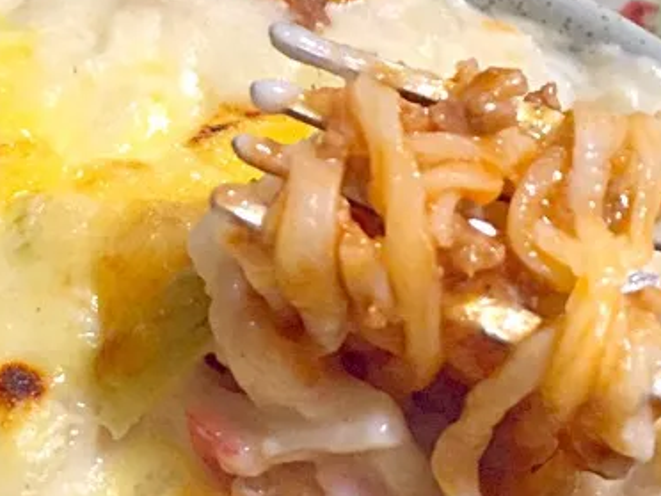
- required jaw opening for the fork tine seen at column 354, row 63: 0.3 centimetres
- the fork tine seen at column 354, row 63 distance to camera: 22.9 centimetres
